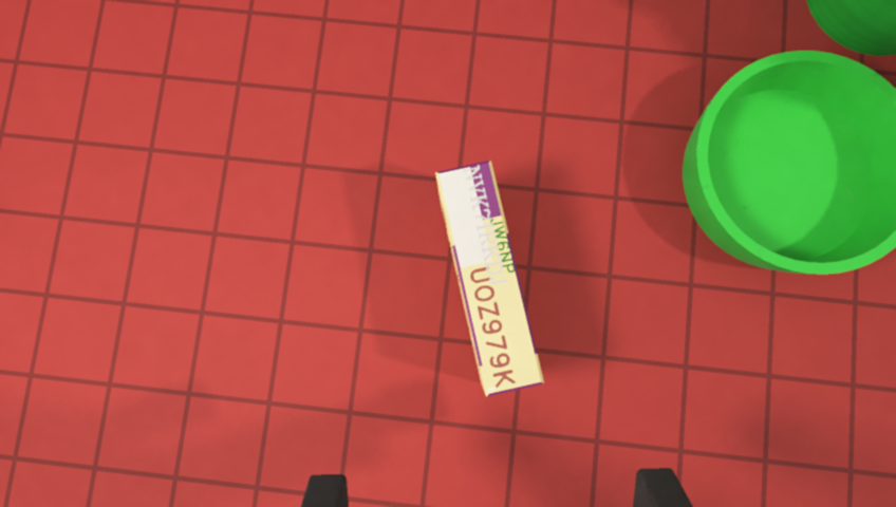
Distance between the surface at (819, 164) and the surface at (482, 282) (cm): 12.4
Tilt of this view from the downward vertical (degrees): 7
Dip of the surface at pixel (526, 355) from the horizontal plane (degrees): 0
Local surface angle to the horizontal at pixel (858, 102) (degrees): 81
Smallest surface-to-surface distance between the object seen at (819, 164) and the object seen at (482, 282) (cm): 6.2
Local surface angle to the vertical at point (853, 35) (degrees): 7
